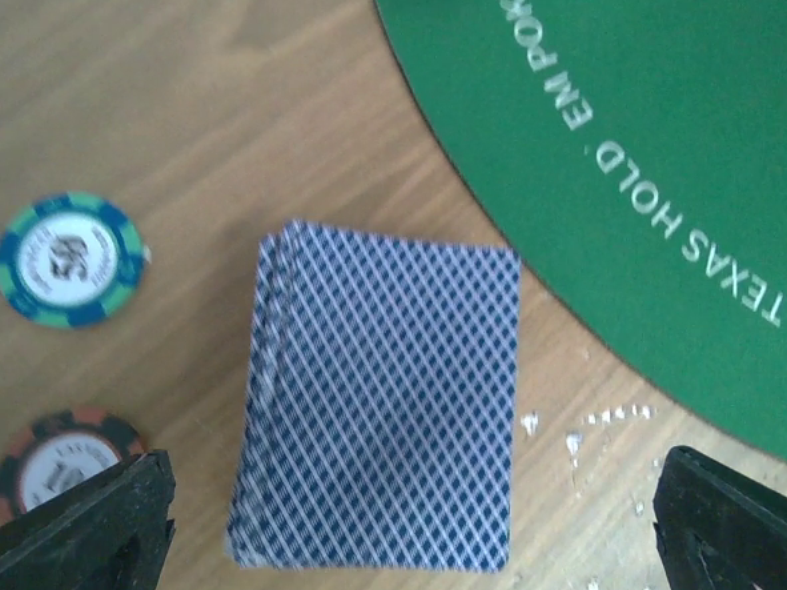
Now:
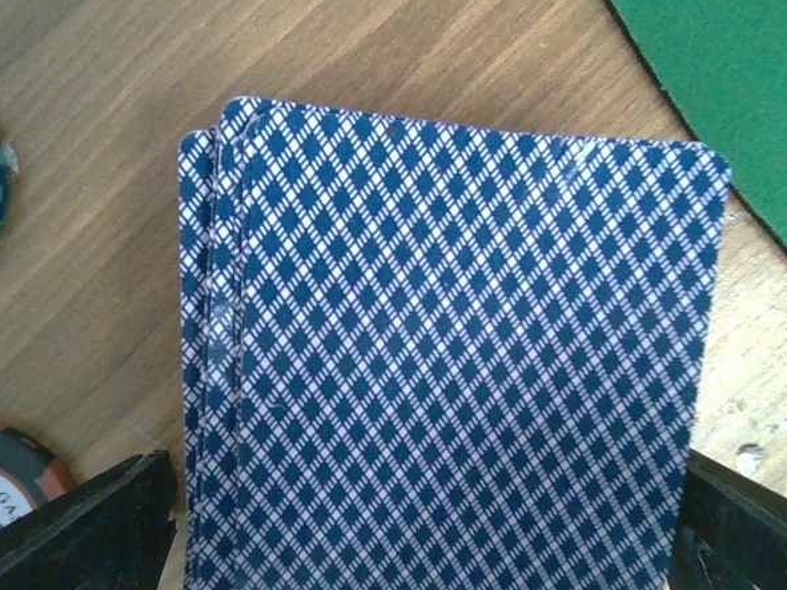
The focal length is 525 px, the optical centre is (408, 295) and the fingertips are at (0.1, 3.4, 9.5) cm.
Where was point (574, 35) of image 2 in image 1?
[455, 204]
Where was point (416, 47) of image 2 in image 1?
[375, 207]
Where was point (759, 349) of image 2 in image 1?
[570, 370]
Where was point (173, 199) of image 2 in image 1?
[238, 277]
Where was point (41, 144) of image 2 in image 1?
[166, 247]
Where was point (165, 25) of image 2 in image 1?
[246, 192]
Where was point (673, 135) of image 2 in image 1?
[502, 246]
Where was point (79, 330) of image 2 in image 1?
[168, 355]
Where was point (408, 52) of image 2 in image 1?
[370, 209]
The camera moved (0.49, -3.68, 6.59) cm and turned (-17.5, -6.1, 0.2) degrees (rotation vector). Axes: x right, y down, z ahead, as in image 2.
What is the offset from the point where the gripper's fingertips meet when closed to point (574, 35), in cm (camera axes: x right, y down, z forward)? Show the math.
In image 1: (455, 204)
Lens distortion: small
With the camera's turn undone = (455, 204) rotated by (17.5, 6.1, -0.2) degrees = (520, 20)
Disparity in x = 520 - 574 = -54 px
Pixels from centre = 520 - 408 = 112 px
Depth = (focal length * move right - pixels from centre * move ahead) / disparity = (525 * 0.49 - 112 * 6.59) / (-54) = (257.25 - 738.08) / (-54) = -480.83 / (-54) = 8.9 cm
Right of the camera = (x - centre x) * depth / focal length = (574 - 408) * 8.9 / 525 = 2.8 cm
Down from the camera = (y - centre y) * depth / focal length = (35 - 295) * 8.9 / 525 = -4.4 cm
From the fingertips = (right, down, depth) - fingertips = (2.8, -4.4, 8.9) - (0.1, 3.4, 9.5) = (2.7, -7.8, -0.6) cm
Between the fingers? no
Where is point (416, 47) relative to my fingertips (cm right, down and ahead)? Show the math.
In image 1: (375, 207)
Lens distortion: small, but the point shifts too little to triangulate reliably
Depth ~ 8.6 cm
Right of the camera = (x - centre x) * depth / focal length = (416 - 408) * 8.6 / 525 = 0.1 cm
Down from the camera = (y - centre y) * depth / focal length = (47 - 295) * 8.6 / 525 = -4.1 cm
From the fingertips = (right, down, depth) - fingertips = (0.1, -4.1, 8.6) - (0.1, 3.4, 9.5) = (0.0, -7.5, -0.9) cm
Between the fingers? no
